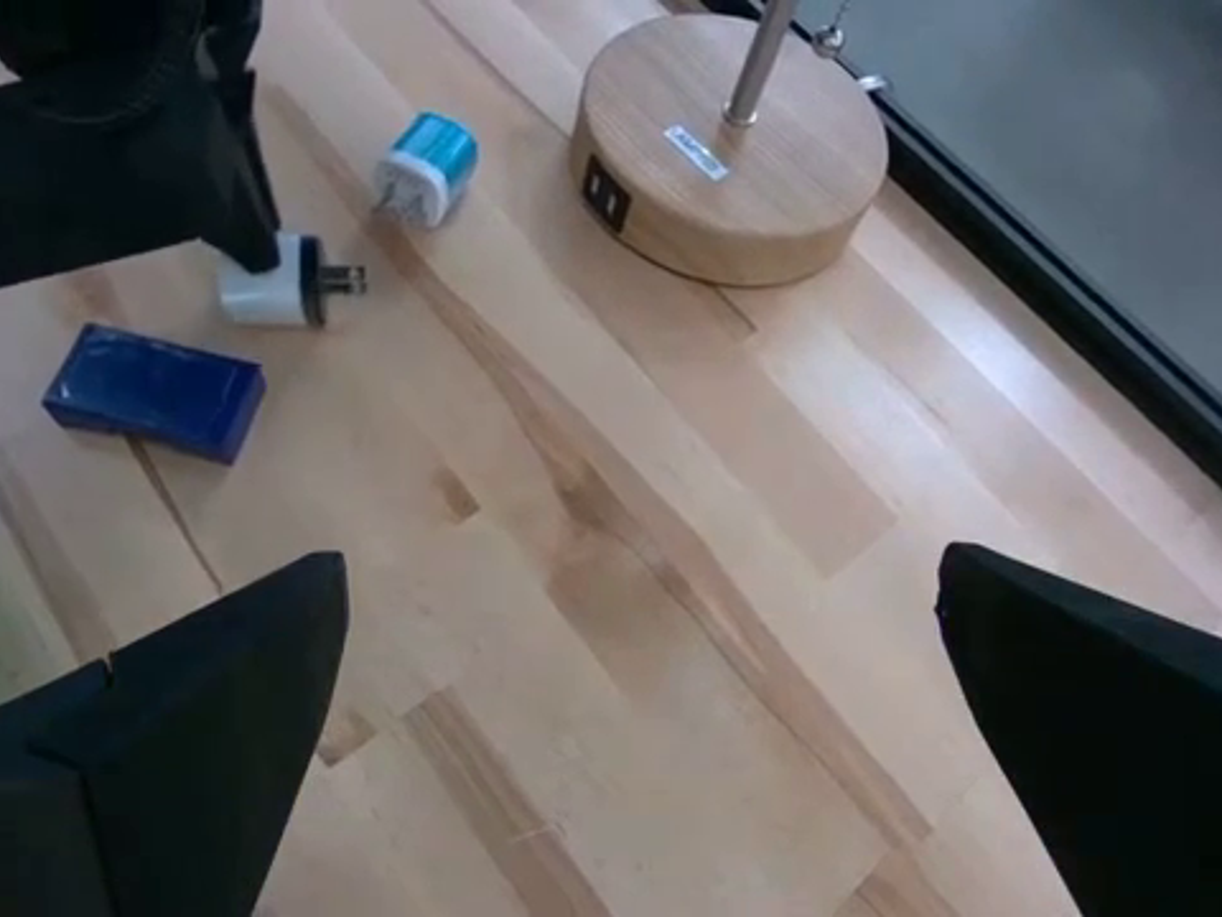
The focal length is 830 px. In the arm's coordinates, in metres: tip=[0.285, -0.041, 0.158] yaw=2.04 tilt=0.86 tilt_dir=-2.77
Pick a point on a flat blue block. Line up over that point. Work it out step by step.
Flat blue block: at (151, 390)
Spot straight below the gripper: (554, 774)
Offset right in the image ≈ -0.141 m
Offset up in the image ≈ 0.115 m
Image right, in the arm's axes = (cos(yaw), sin(yaw)) = (cos(2.04), sin(2.04)) = (-0.452, 0.892)
Image up, in the arm's axes = (-sin(yaw), cos(yaw)) = (-0.892, -0.452)
Move = offset right · image right + offset up · image up = -0.141 · (-0.452, 0.892) + 0.115 · (-0.892, -0.452) = (-0.039, -0.178) m
New position = tip + move = (0.285, -0.041) + (-0.039, -0.178) = (0.246, -0.219) m
Length of the move = √((-0.039)² + (-0.178)²) = 0.182 m
Lined up already (within 0.02 m)? 0.182 ≥ 0.02, so no
